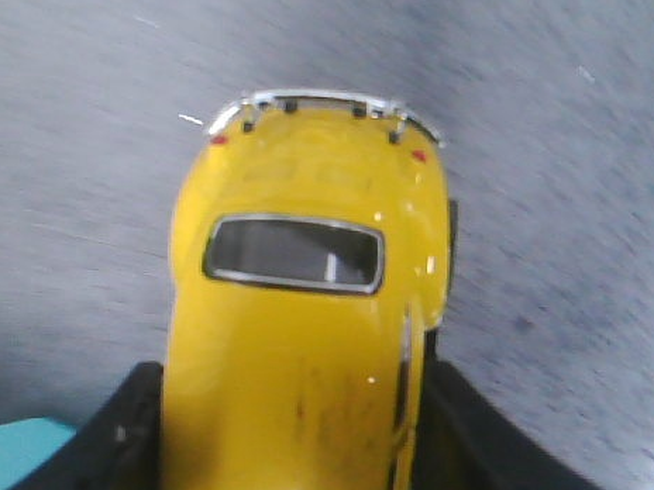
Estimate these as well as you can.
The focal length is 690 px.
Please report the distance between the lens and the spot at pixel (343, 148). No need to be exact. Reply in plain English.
11 cm from the camera.
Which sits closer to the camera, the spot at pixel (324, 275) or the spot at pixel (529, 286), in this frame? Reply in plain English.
Should be the spot at pixel (324, 275).
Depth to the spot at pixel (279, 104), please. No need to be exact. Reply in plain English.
It's 13 cm away.
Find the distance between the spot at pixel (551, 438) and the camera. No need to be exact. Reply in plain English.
Estimated at 26 cm.
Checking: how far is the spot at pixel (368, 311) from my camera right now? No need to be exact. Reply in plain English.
10 cm.
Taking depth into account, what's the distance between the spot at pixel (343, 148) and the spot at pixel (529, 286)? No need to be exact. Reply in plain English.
Best guess: 17 cm.
